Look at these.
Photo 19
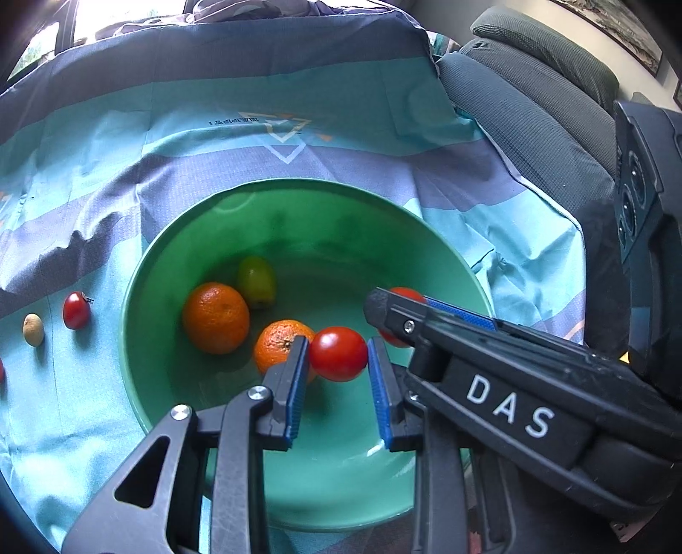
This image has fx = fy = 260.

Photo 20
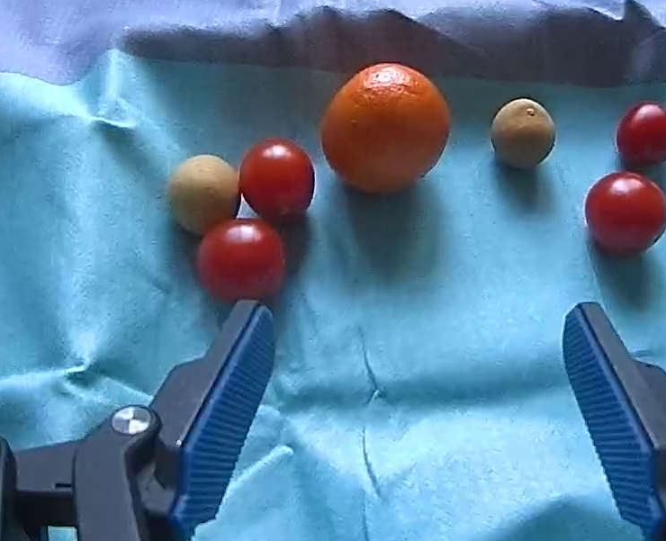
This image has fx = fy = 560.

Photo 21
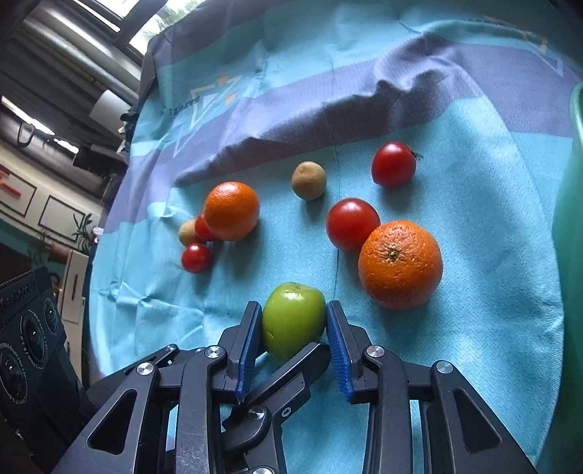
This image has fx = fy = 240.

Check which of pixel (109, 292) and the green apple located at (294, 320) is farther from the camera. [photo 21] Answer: pixel (109, 292)
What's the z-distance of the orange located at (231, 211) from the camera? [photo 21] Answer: ~16.1 cm
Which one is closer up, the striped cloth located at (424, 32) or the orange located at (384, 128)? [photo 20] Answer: the orange
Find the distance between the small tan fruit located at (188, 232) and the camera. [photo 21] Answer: ~20.3 cm
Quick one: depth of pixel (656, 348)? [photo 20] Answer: ~17.3 cm
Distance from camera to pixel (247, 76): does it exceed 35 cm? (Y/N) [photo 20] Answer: N
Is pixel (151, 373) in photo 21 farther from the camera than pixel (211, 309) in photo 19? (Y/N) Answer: N
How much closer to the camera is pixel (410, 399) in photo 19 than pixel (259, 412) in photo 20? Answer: 9.1 cm
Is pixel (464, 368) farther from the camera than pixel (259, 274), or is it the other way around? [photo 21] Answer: pixel (259, 274)
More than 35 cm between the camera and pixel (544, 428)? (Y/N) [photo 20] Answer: N
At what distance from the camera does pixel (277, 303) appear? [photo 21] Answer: ~11.0 cm
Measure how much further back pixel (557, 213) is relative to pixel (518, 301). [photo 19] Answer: ~4.9 cm
